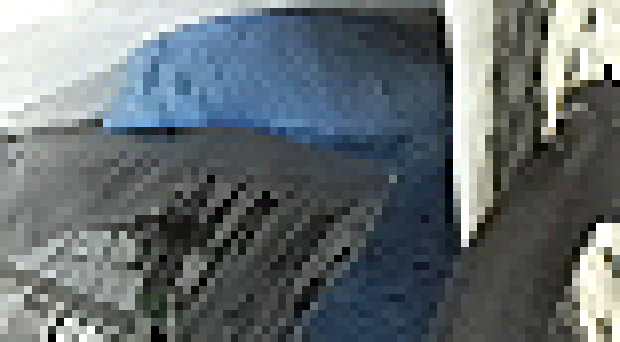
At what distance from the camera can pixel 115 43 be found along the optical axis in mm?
220

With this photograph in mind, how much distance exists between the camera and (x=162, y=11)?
201 mm

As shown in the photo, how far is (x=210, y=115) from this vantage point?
0.20 meters

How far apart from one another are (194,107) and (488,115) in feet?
0.37

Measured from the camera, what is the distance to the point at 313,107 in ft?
0.65

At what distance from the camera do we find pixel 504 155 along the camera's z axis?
0.12 meters

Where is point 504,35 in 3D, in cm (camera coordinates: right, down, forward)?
(3.3, -2.3, 11.7)

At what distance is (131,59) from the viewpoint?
0.23 m

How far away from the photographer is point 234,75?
0.21 metres

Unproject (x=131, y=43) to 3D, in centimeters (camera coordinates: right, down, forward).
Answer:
(-5.8, -4.1, 22.1)

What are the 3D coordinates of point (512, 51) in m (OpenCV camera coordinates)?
(0.034, -0.020, 0.118)

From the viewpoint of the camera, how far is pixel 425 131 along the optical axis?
0.20 metres

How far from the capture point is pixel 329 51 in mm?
205
